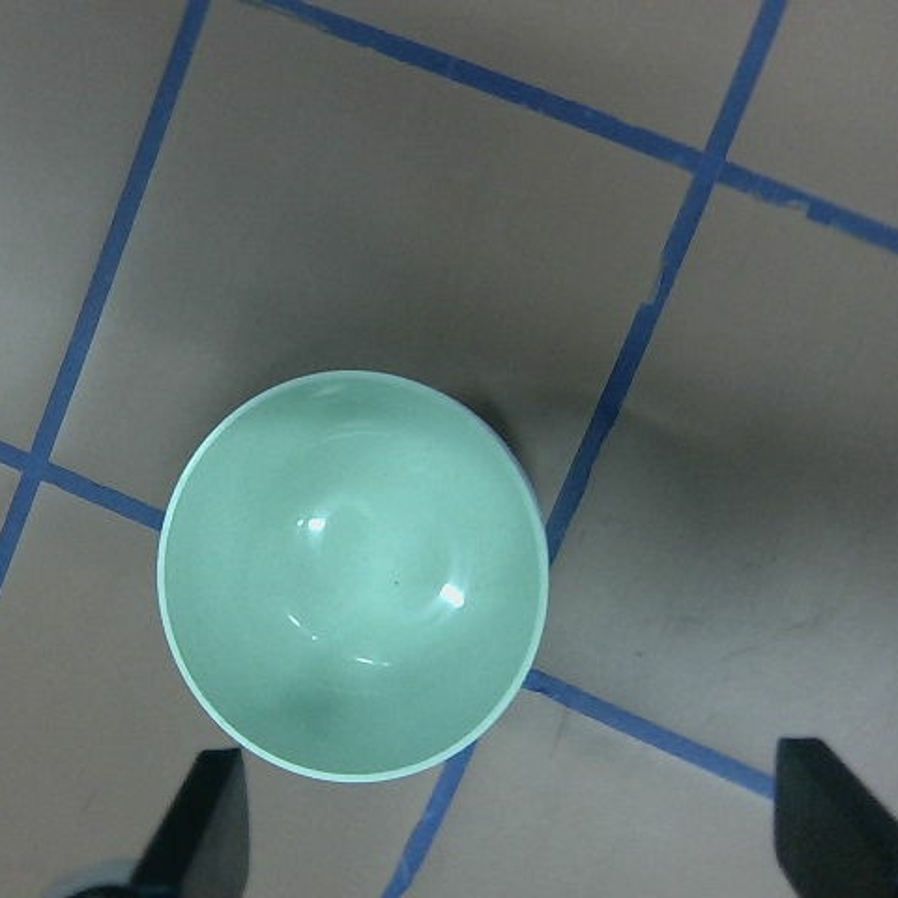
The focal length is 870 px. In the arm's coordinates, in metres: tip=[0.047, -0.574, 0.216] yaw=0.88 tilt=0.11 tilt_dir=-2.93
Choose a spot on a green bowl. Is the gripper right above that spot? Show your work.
Green bowl: at (354, 560)
Spot straight below the gripper: (514, 575)
Gap right in the picture ≈ -0.073 m
Gap up in the picture ≈ 0.001 m
Picture right, in the arm's axes = (cos(yaw), sin(yaw)) = (cos(0.88), sin(0.88)) = (0.637, 0.771)
Picture up, in the arm's axes = (-sin(yaw), cos(yaw)) = (-0.771, 0.637)
Move = gap right * picture right + gap up * picture up = -0.073 * (0.637, 0.771) + 0.001 * (-0.771, 0.637) = (-0.047, -0.056) m
Goal = tip + move = (0.047, -0.574) + (-0.047, -0.056) = (0.000, -0.630) m
Length of the move = sqrt((-0.047)^2 + (-0.056)^2) = 0.073 m
Lined up (within 0.02 m)? 0.073 >= 0.02, so no
